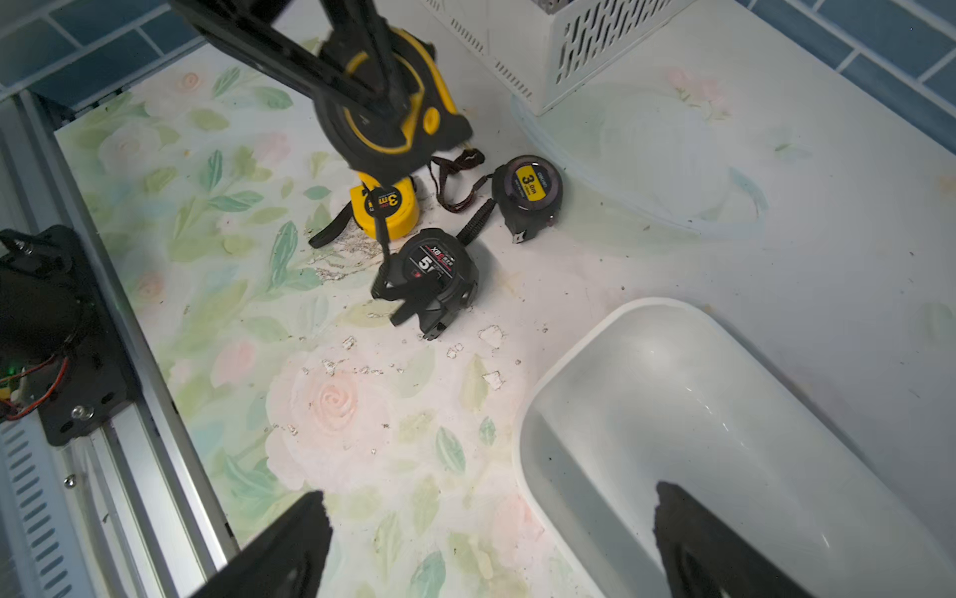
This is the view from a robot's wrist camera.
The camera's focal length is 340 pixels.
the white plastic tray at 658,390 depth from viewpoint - 27.4 centimetres
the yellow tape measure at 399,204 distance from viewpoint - 30.4 centimetres
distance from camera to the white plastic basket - 30.5 centimetres
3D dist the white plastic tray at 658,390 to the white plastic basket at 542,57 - 29.1 centimetres
